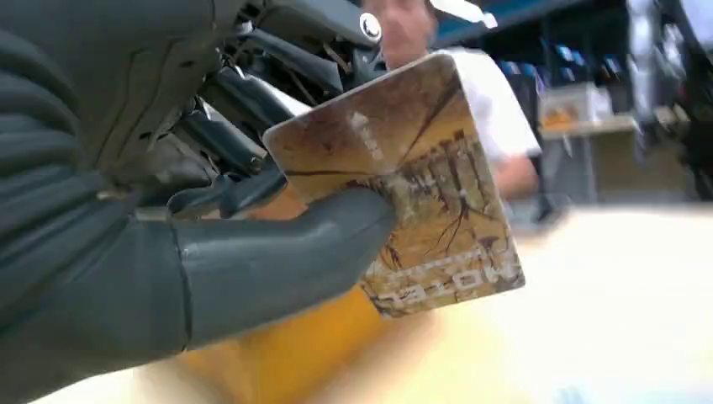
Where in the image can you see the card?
(404,186)

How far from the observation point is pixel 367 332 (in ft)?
0.813

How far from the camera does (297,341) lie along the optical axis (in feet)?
0.695

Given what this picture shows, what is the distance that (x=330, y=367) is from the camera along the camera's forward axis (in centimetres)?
22.4
